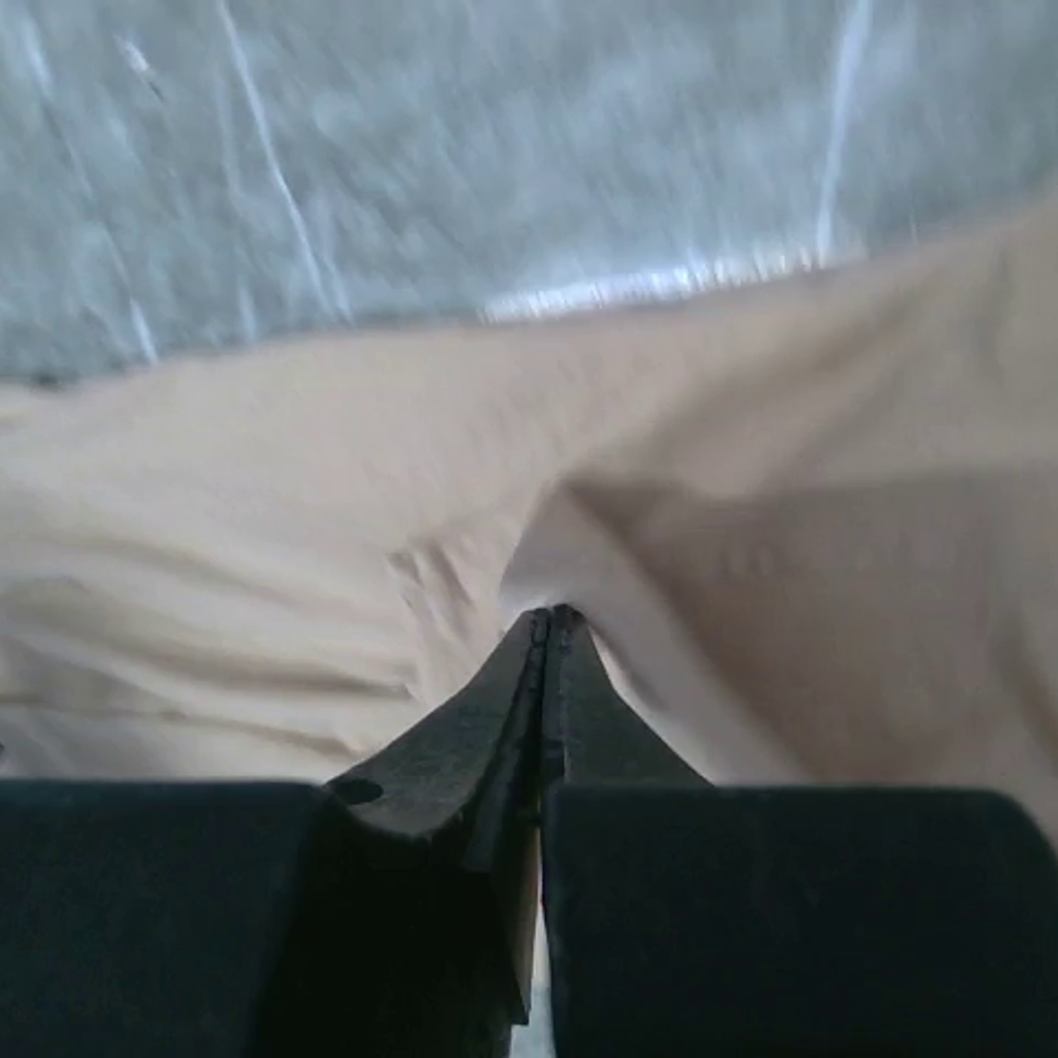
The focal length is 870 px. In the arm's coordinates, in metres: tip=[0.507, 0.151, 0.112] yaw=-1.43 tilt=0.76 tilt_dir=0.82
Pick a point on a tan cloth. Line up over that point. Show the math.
Tan cloth: pixel (924, 497)
Spot straight below the gripper: (750, 499)
Gap right in the picture ≈ 0.042 m
Gap up in the picture ≈ 0.007 m
Picture right, in the arm's axes = (cos(yaw), sin(yaw)) = (cos(-1.43), sin(-1.43)) = (0.140, -0.990)
Picture up, in the arm's axes = (-sin(yaw), cos(yaw)) = (0.990, 0.140)
Move = gap right × picture right + gap up × picture up = 0.042 × (0.140, -0.990) + 0.007 × (0.990, 0.140) = (0.013, -0.041) m
Target = tip + move = (0.507, 0.151) + (0.013, -0.041) = (0.520, 0.110) m
Length of the move = √(0.013² + (-0.041)²) = 0.043 m
Lined up before the move (within 0.02 m)? 0.043 ≥ 0.02, so no
